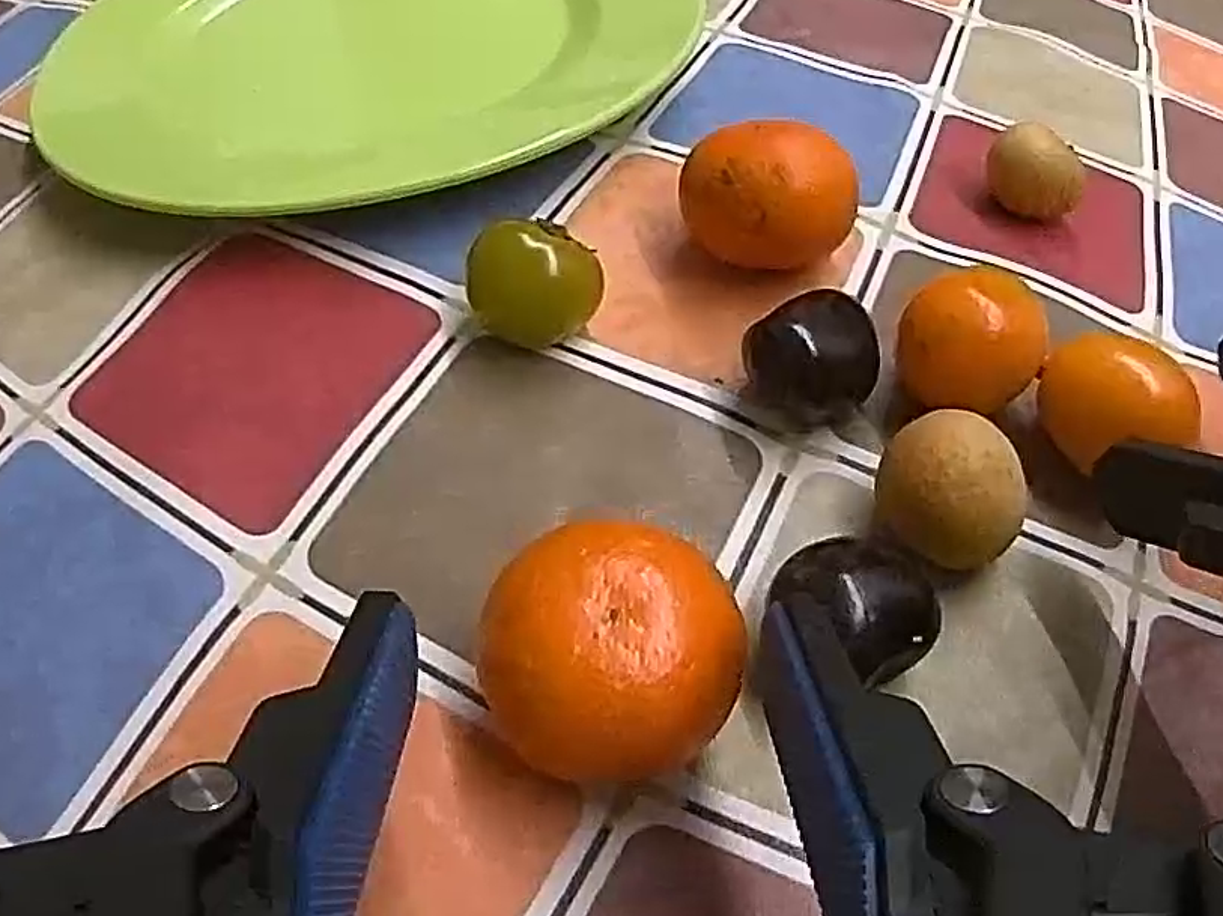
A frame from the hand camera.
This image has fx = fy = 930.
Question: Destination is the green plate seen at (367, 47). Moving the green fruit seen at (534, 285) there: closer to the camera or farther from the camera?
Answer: farther

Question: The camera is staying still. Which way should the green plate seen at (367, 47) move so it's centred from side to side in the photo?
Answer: right

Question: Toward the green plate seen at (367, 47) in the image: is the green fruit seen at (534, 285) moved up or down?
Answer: up

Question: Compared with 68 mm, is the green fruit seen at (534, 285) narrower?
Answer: yes

